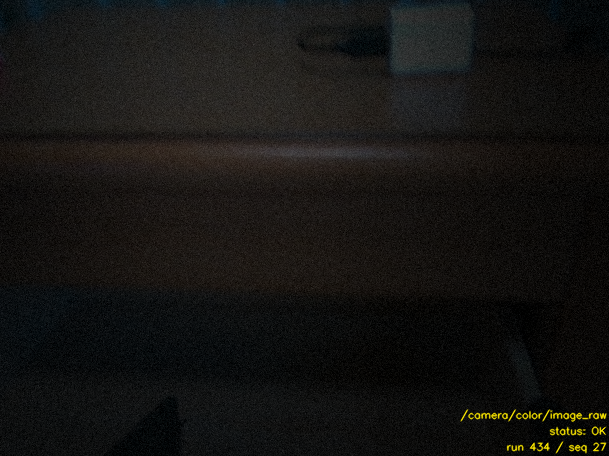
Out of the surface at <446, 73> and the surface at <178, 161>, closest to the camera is the surface at <178, 161>.
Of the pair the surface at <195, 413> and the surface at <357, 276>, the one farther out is the surface at <195, 413>.
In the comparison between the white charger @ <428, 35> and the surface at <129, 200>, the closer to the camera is the surface at <129, 200>.
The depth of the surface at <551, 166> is 26.9 centimetres.
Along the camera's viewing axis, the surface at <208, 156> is 28.0 centimetres out.
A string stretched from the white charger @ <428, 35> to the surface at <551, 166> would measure 13.2 centimetres.
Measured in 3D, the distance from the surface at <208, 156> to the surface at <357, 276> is 9.9 centimetres.
